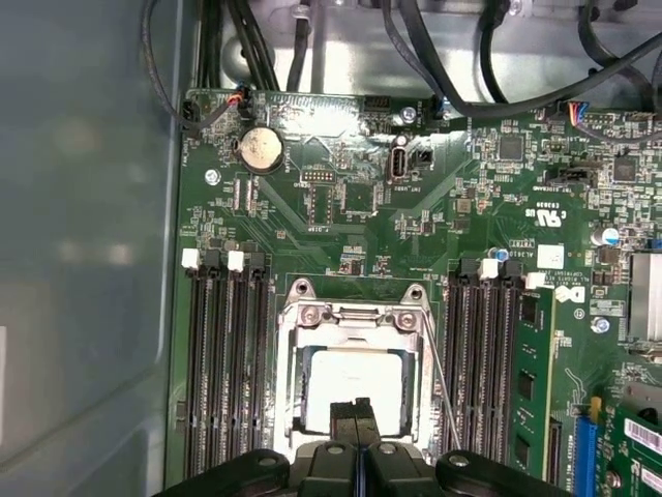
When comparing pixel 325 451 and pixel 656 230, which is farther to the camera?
pixel 656 230

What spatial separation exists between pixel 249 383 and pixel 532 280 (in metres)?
0.14

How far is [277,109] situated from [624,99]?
0.18 meters

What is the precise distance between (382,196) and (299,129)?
0.171 feet

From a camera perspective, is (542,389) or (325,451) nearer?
(325,451)

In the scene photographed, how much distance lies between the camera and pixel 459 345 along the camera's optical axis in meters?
0.20

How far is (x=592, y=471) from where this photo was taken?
0.623ft

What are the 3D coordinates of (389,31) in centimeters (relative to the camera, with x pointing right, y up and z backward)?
(2.2, 8.0, -14.7)

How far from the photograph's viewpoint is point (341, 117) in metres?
0.20

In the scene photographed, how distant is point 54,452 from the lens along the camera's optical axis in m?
0.12

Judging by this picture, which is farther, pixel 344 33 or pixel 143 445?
pixel 344 33

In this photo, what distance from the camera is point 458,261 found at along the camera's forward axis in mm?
200

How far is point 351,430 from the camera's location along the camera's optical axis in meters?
0.13

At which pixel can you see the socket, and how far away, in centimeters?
(296,298), 19.9 centimeters

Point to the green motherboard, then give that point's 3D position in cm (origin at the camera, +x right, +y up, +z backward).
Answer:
[362, 206], at (1.6, 2.3, -20.2)

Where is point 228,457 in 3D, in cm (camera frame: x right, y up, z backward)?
(-4.9, -9.9, -19.7)

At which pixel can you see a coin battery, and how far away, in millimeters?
(261,147), 195 millimeters

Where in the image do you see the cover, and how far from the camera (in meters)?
[288, 362], 0.198 meters

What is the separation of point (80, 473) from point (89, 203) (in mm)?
88

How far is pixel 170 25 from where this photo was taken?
7.29 inches

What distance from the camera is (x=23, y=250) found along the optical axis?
0.10 meters

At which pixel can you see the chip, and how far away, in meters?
[358,374], 0.192 meters
